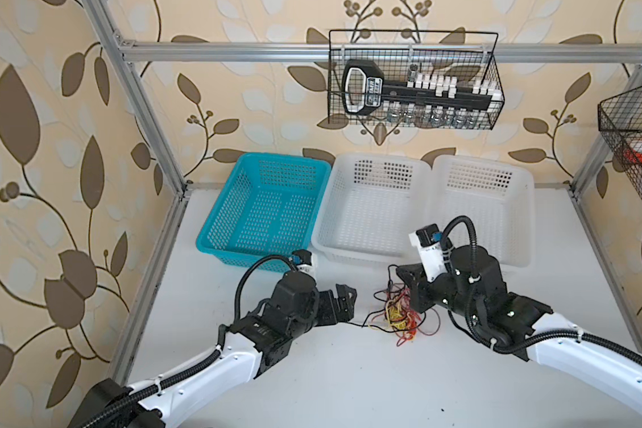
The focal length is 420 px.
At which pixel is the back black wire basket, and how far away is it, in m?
(377, 78), 0.831 m
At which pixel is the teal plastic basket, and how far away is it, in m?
(270, 207), 1.176 m
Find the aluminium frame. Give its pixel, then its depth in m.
(144, 99), 1.028 m
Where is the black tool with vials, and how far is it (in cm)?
(430, 98), 83.8 cm
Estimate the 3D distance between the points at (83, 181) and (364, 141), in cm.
66.1
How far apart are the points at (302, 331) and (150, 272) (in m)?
0.597
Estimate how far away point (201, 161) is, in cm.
120.1
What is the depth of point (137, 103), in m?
1.019
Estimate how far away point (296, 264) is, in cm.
76.3
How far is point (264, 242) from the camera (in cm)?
110.2
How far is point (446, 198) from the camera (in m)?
1.191
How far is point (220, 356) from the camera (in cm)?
54.8
